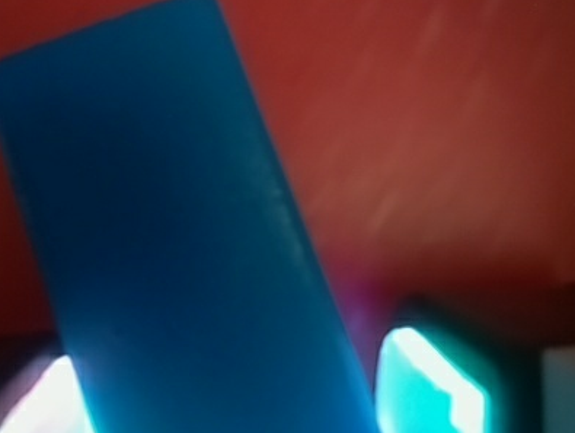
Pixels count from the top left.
1. Find the distance between the point at x=24, y=263 and the camera. No need to be exact.
0.08 m
2. What depth does the camera see the point at x=415, y=233 at? No need to be exact.
0.08 m
3. Camera-to-point at x=438, y=29 range? No need to be exact.
0.08 m
4. Can you tell how far the point at x=40, y=212 is from the camera? No need to be exact.
0.06 m
5. What is the depth value of the point at x=19, y=320? No need to be exact.
0.08 m
